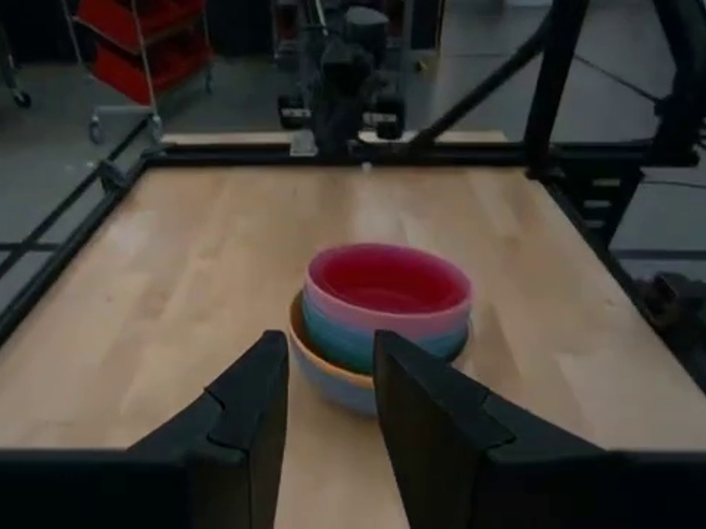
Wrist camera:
In the photo, the blue bowl at (343, 343) is found to the right of the gripper.
The estimated depth of the blue bowl at (343, 343) from the camera is 383 mm.
